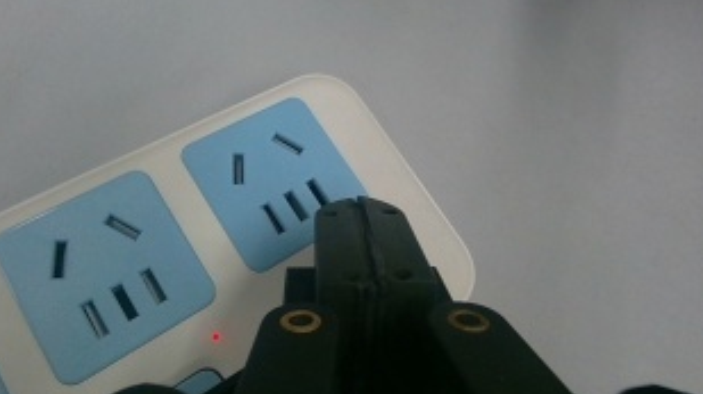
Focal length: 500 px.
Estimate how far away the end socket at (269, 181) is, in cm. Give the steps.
True span ≈ 3.3 cm
Edge pixels: (217, 214), (332, 144)
Span in pixels = sqrt((332 - 217)^2 + (214 - 144)^2) = 135 px
Distance from the camera = focal length * true span / span in pixels = 500 * 3.3 / 135 = 12.2 cm
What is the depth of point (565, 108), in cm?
17.9
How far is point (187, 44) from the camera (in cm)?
15.7
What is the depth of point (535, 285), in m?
0.152
